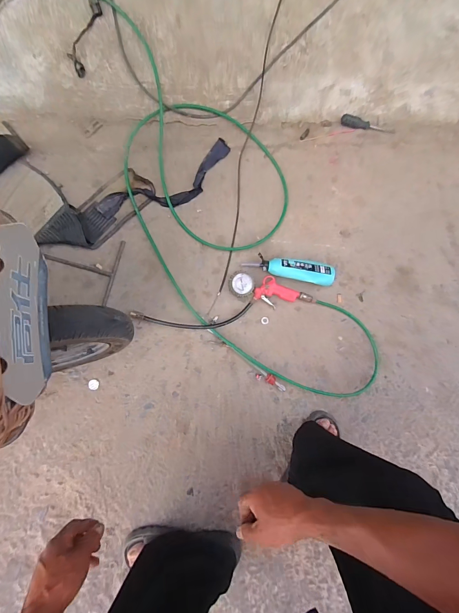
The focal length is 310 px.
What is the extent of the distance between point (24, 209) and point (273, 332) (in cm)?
73.0

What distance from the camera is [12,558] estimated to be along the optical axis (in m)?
0.755

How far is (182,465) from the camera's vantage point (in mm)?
815

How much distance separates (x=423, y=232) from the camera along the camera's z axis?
991 mm

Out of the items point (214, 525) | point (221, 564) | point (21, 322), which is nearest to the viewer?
point (21, 322)

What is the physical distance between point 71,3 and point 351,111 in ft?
2.557

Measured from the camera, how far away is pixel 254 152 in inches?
35.00

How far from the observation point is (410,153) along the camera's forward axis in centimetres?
98.5

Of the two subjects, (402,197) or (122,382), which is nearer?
(122,382)

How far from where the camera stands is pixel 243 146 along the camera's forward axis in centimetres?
88.0

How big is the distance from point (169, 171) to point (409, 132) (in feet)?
2.468

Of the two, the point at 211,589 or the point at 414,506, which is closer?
the point at 414,506

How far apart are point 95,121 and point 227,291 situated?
574 millimetres

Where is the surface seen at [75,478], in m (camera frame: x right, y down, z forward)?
(-0.389, 0.434, 0.785)

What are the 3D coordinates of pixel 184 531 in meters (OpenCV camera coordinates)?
(-0.116, 0.582, 0.801)

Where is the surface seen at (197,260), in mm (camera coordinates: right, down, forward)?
(-89, -127, 849)

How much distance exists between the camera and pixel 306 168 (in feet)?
2.969

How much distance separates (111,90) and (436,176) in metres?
0.993

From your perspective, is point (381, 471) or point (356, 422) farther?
point (356, 422)

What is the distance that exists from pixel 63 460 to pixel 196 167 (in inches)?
33.45

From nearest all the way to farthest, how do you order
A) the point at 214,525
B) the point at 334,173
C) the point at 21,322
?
1. the point at 21,322
2. the point at 214,525
3. the point at 334,173

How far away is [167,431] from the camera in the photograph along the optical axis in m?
0.819

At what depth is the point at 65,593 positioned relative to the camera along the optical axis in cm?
40.6
